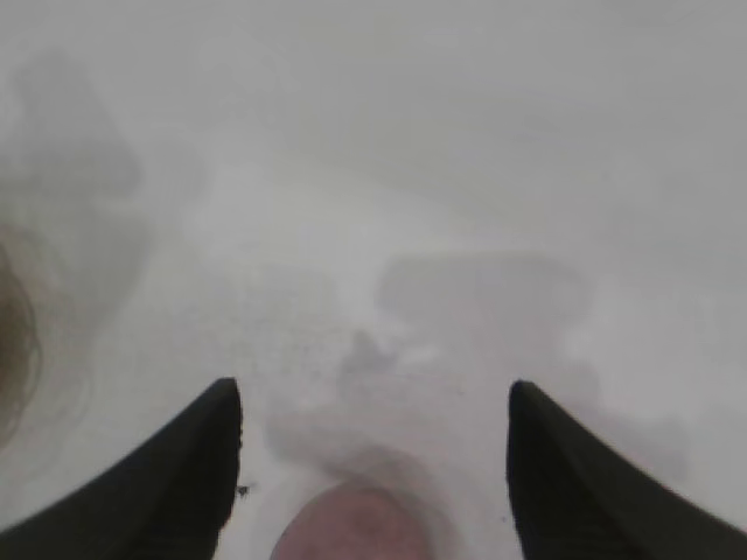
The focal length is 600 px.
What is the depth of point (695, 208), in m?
0.23
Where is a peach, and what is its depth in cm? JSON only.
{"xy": [357, 529], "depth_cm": 20.5}
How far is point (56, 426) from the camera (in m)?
0.26
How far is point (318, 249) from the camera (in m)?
0.26
